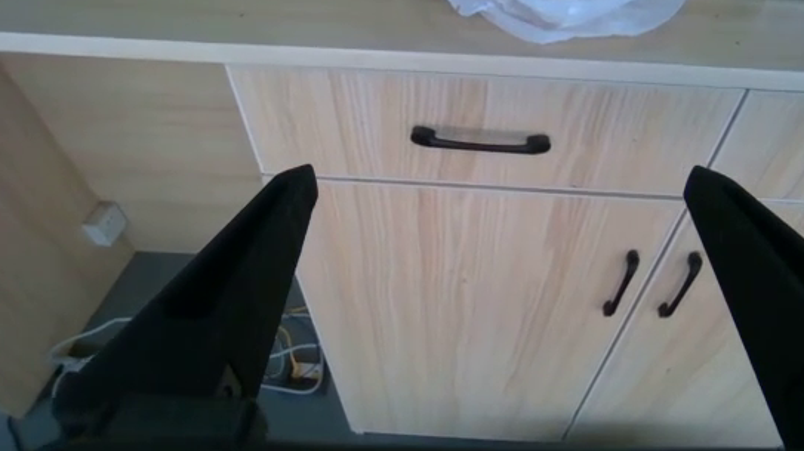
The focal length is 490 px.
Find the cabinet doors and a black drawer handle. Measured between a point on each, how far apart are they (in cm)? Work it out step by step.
Cabinet doors: at (484, 324), depth: about 68.3 cm
Black drawer handle: at (480, 142), depth: about 45.5 cm
Difference across the image: about 22.6 cm
Depth difference = 68.3 - 45.5 = 22.8 cm
Total distance = sqrt(difference across the image^2 + depth difference^2) = sqrt(22.6^2 + 22.8^2) = 32.1 cm
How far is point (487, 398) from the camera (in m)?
0.85
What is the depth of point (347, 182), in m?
0.49
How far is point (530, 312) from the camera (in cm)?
65.7
